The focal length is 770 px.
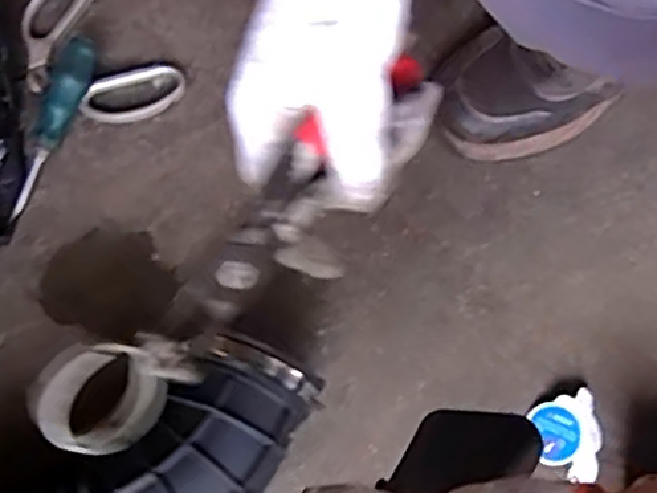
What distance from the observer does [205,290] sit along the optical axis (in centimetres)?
35.2

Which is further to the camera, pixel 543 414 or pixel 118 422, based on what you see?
pixel 543 414

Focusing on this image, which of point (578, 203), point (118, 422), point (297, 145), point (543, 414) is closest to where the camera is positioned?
point (118, 422)

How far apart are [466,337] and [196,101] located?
0.303 meters

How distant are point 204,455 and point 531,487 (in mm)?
242

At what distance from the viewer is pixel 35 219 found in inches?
24.71

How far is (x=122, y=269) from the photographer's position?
24.00 inches

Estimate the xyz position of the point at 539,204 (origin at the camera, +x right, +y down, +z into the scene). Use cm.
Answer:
(17.0, -3.4, 61.5)

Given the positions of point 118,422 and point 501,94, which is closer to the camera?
point 118,422

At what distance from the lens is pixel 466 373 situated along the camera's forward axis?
571 millimetres

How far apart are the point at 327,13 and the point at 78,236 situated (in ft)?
1.133

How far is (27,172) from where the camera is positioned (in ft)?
2.085

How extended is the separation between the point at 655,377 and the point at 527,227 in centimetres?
14.8

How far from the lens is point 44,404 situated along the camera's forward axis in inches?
12.12

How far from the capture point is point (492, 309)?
1.924 ft

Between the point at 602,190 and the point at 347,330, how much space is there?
0.783ft

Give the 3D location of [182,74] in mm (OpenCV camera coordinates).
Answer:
(-125, -147, 665)

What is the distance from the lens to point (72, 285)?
60.7 centimetres

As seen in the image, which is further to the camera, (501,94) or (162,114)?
(162,114)

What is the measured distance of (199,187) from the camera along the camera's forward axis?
0.638m

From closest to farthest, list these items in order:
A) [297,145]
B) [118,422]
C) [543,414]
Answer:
[118,422], [297,145], [543,414]

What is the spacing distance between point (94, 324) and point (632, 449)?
0.409m

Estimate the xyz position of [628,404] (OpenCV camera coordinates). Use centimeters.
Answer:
(22.1, 11.7, 55.9)
